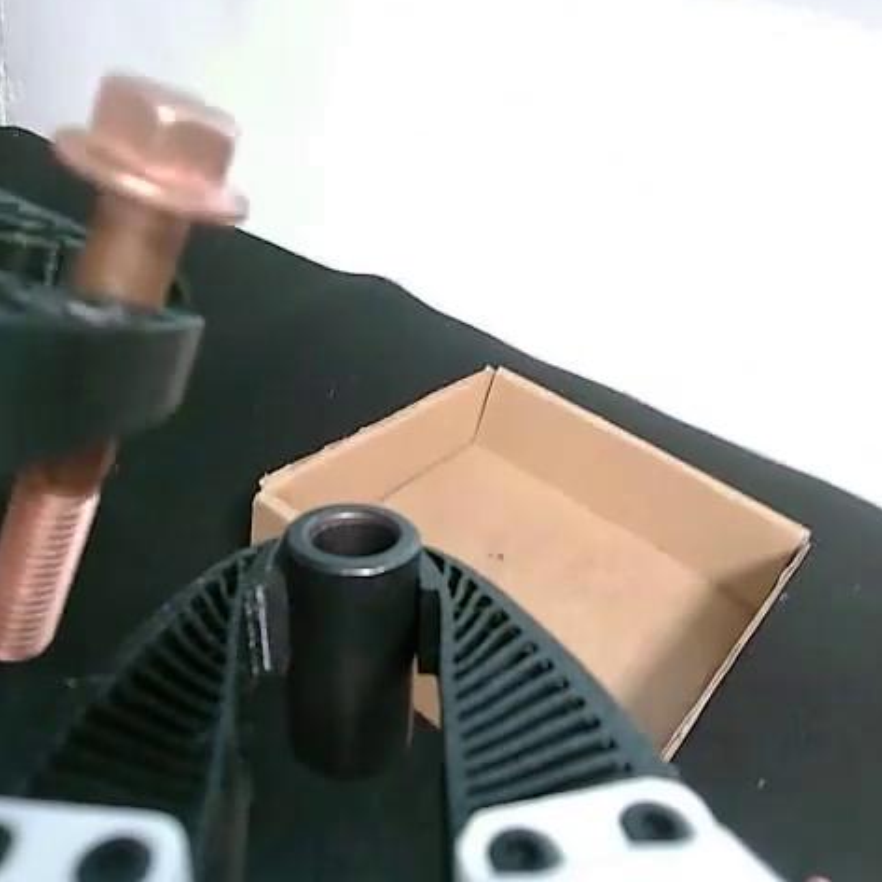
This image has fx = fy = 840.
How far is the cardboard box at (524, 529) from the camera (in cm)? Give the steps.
True size ≈ 17.8 cm
Edges: (348, 438), (744, 643)
Size in the image = sqrt((744 - 348)^2 + (643 - 438)^2) = 446 px
Depth = focal length * true size / size in the image = 840 * 17.8 / 446 = 33.5 cm
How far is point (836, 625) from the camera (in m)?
0.37
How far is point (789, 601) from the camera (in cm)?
37.6
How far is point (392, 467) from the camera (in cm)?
37.3
